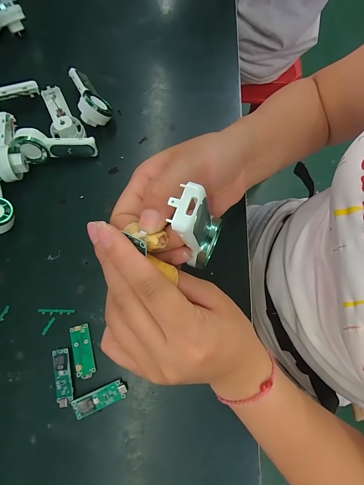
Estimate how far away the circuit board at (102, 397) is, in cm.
24.5
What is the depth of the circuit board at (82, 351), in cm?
25.7
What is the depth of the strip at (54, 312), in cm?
26.9
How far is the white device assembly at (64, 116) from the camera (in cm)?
32.2
